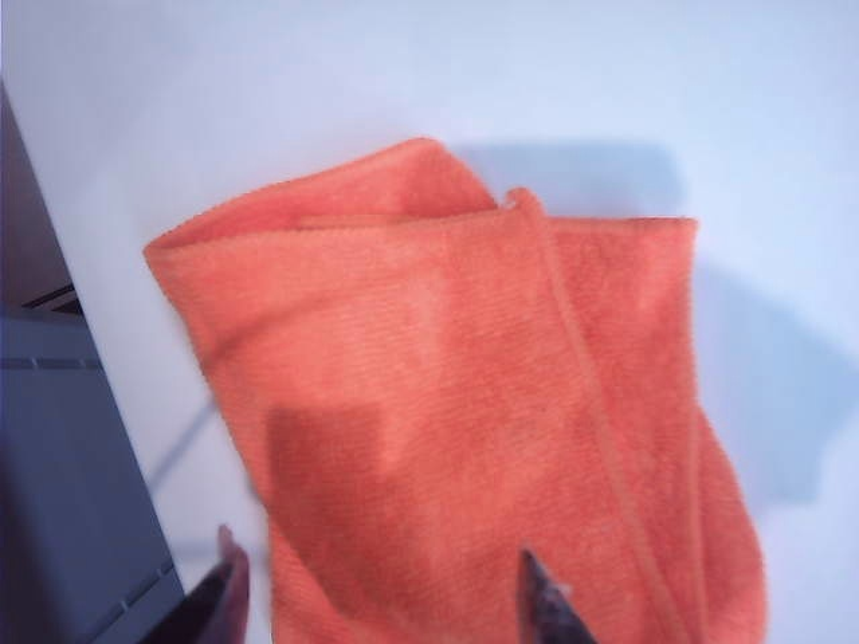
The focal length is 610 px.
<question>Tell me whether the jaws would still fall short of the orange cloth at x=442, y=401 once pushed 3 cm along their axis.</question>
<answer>Yes.</answer>
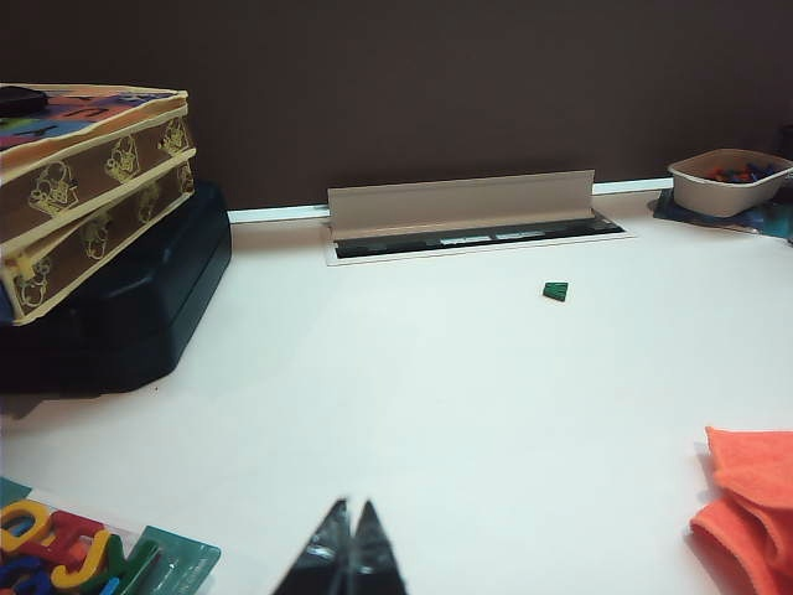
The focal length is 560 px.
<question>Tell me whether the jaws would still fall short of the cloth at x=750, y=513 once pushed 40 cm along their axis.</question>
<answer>No.</answer>
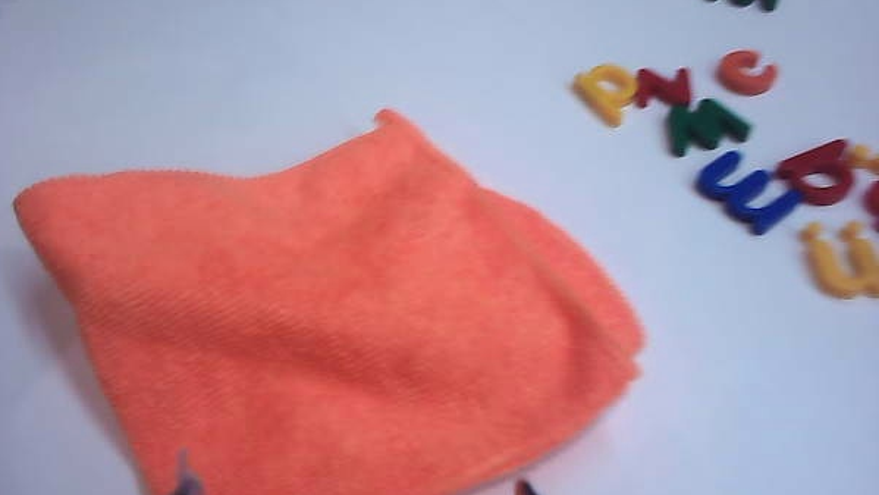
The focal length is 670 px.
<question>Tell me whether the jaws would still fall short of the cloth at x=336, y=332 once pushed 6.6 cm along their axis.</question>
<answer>Yes.</answer>
